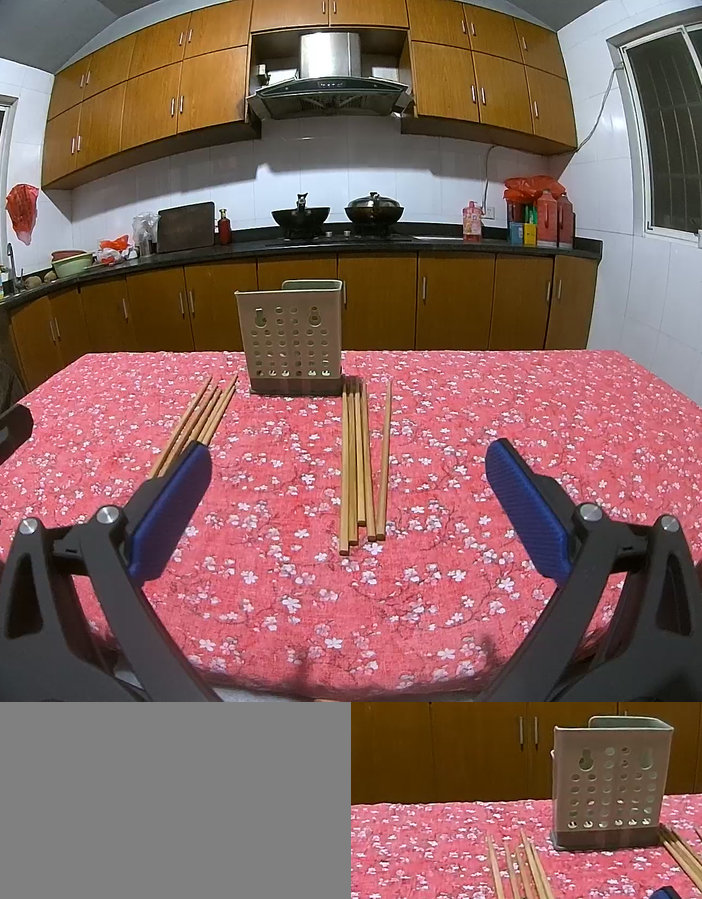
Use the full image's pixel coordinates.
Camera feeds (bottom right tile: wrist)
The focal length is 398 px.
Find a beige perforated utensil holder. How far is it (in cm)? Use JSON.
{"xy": [613, 781], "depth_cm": 42.0}
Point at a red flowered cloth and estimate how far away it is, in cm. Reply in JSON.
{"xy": [381, 876], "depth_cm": 40.9}
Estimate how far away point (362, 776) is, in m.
1.588
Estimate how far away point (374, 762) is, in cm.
157.1
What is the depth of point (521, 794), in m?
1.642
